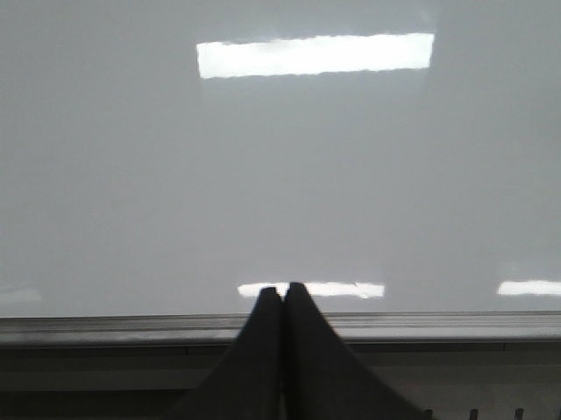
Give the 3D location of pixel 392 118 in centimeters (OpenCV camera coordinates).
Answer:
(8.7, -6.6, 34.4)

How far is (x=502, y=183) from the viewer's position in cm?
32.9

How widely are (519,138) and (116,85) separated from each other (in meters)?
0.329

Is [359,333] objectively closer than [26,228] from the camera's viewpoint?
Yes

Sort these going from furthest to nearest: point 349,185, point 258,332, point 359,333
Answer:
point 349,185 → point 359,333 → point 258,332

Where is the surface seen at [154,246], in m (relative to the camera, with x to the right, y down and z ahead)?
(-0.099, 0.035, 0.331)

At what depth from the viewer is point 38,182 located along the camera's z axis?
347mm

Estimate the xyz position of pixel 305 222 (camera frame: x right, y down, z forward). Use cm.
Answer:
(1.7, 1.7, 33.1)

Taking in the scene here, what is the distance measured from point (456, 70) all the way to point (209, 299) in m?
0.267

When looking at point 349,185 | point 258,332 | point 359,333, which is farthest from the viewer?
point 349,185

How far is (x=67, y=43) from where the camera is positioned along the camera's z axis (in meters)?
0.374

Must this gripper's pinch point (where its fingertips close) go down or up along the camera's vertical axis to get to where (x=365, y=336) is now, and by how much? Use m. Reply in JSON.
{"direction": "down", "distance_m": 0.065}

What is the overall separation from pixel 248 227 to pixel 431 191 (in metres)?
0.144

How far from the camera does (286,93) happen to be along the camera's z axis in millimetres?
354

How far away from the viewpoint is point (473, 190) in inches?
12.96

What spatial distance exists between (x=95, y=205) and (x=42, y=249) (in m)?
0.052

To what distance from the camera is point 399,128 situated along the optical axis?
0.343 metres

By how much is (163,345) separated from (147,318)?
0.078 ft

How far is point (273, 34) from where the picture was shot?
1.198 feet

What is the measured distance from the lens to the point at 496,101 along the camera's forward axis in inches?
13.51

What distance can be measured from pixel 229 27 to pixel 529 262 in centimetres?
30.3

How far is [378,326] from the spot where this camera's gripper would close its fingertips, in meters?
0.211

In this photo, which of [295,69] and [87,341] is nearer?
[87,341]

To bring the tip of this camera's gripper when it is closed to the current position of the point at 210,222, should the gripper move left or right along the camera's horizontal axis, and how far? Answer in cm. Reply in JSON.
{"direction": "left", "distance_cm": 5.8}

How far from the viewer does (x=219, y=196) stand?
0.338 m

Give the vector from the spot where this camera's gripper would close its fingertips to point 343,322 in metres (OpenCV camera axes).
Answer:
(0.042, 0.056, 0.194)

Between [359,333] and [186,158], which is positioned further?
[186,158]
